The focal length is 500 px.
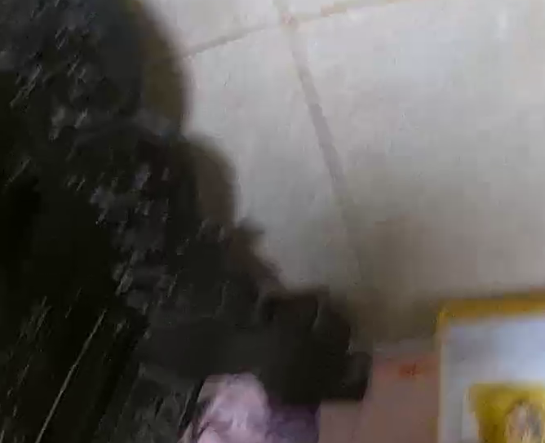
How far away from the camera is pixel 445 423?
0.933 feet

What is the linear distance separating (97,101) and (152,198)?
3.29 inches

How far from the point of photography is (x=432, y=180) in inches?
15.21

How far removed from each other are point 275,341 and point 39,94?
10.93 inches

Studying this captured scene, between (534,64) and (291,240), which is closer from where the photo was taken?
(534,64)

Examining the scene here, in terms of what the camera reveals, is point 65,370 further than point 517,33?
Yes

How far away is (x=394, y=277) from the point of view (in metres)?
0.453

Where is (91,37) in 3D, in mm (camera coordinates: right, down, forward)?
(-123, -122, 302)

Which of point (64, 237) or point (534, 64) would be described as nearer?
point (534, 64)

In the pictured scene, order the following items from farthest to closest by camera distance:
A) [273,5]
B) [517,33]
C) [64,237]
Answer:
[64,237] → [273,5] → [517,33]

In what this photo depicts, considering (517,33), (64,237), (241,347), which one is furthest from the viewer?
(241,347)

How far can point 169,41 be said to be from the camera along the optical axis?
0.379 metres

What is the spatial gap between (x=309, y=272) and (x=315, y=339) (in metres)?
0.087

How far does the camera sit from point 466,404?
1.209ft

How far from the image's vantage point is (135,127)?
0.333m

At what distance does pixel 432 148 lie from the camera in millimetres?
370

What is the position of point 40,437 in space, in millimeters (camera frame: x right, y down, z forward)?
(-189, 152, 334)

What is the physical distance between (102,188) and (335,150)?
18.4 centimetres

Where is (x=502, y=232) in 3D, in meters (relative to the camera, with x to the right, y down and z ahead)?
(0.192, 0.005, 0.392)

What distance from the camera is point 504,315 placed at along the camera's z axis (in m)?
0.328

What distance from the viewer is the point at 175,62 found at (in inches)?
15.33

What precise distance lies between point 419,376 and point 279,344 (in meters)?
0.138

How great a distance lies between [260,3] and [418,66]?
0.401 ft
